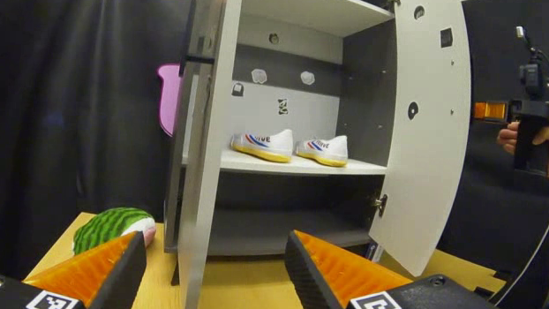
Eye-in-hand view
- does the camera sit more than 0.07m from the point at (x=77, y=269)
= Yes.
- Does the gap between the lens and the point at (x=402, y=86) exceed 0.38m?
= Yes.
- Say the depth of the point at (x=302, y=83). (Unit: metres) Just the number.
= 0.814
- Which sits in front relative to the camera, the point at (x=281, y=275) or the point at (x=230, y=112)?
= point at (x=281, y=275)
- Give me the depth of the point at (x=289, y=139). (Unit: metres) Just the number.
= 0.582
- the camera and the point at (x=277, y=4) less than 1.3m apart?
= Yes.
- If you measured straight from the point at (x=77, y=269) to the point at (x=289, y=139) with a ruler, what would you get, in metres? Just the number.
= 0.514
